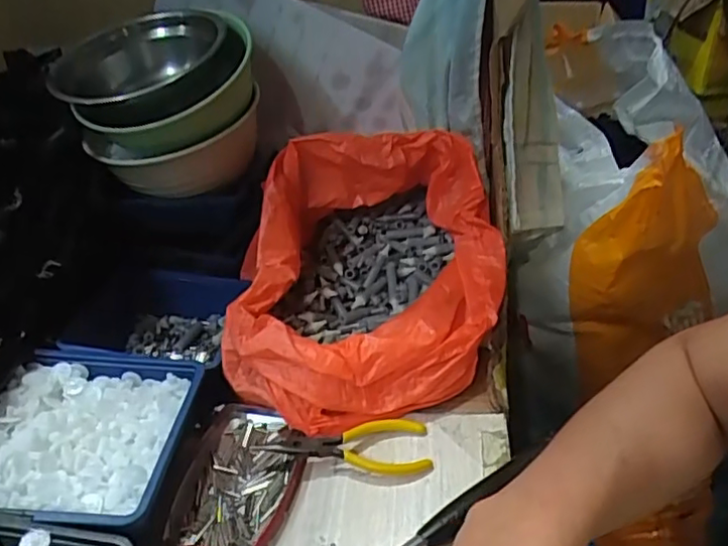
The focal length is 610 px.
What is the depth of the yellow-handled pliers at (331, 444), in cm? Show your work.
Edge pixels: (251, 446), (433, 467)
Actual span parallel to the image plane ≈ 13.4 cm
Span in the image = √((433 − 251)² + (467 − 446)²) = 183 px
Depth = focal length × actual span / span in the image = 610 × 13.4 / 183 = 44.7 cm
